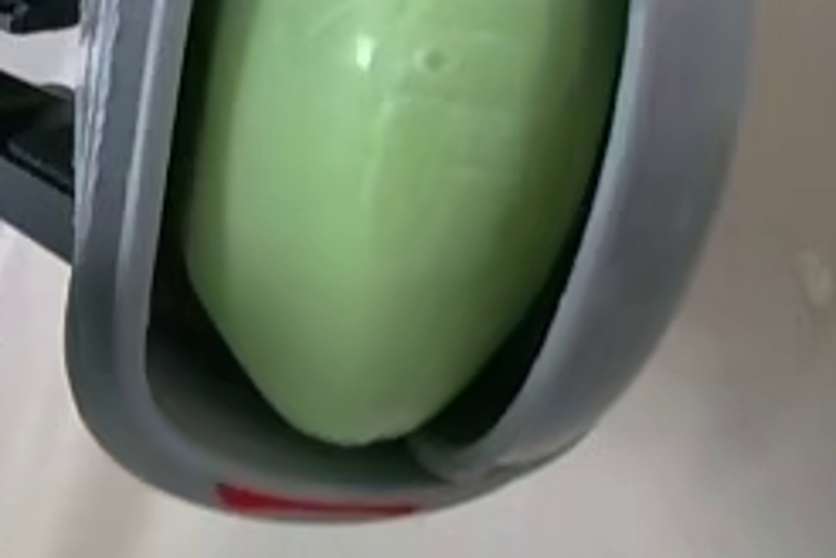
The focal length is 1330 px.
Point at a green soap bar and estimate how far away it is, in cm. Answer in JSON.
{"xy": [412, 1], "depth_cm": 7.5}
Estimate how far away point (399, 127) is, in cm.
7.5
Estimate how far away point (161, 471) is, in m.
0.091
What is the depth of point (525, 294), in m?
0.082
